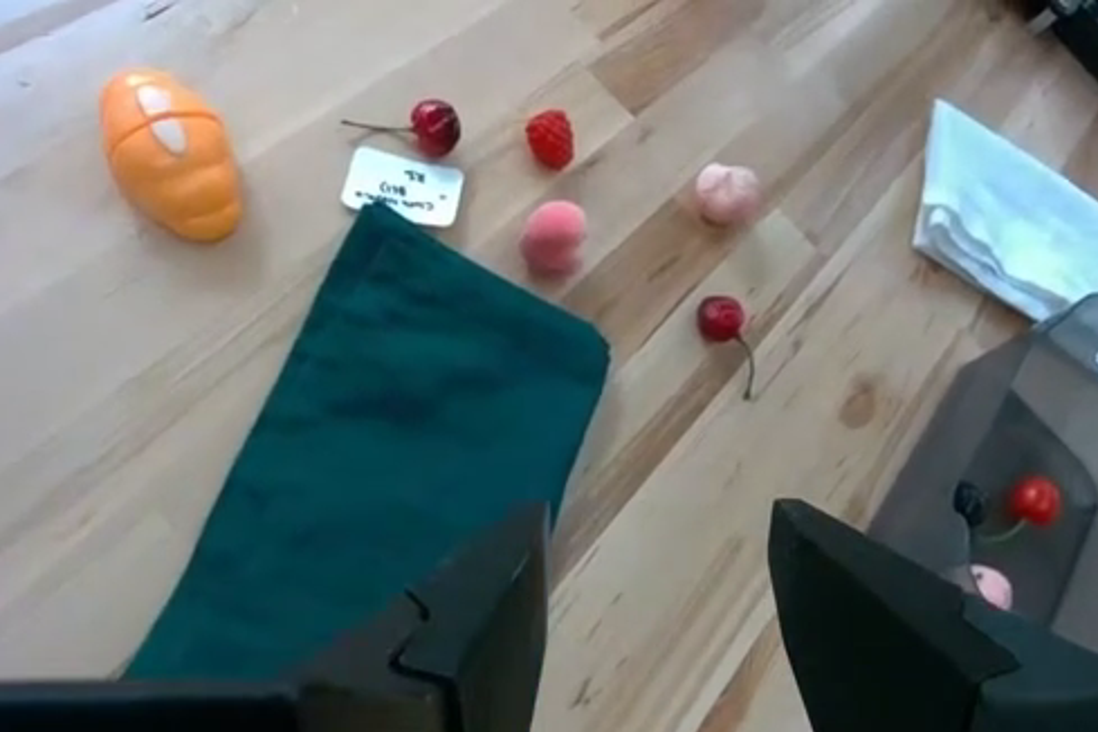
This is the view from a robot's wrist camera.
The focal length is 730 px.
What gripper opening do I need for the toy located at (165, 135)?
1.7 inches
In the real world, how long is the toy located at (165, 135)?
2.6 inches
